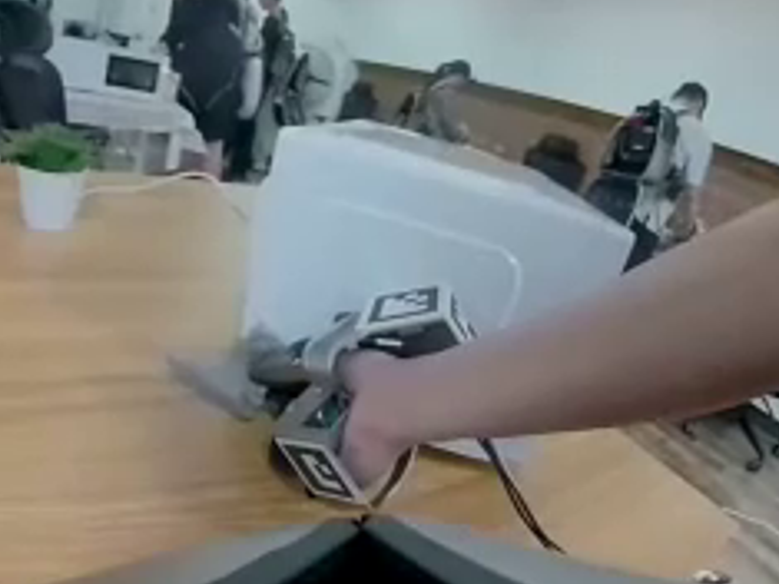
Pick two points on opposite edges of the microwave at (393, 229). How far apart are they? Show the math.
True span ≈ 29.8 cm
Endpoints: (253, 234), (611, 222)
Span in the image = √((611 - 253)² + (234 - 222)²) = 358 px
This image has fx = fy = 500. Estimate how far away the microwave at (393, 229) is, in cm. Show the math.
Distance = focal length · true span / span in the image = 500 · 29.8 / 358 = 41.6 cm
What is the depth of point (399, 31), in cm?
508.3
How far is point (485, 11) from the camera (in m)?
4.24
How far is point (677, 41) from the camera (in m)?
2.94
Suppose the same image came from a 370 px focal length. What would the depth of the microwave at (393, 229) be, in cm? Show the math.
Distance = focal length · true span / span in the image = 370 · 29.8 / 358 = 30.8 cm
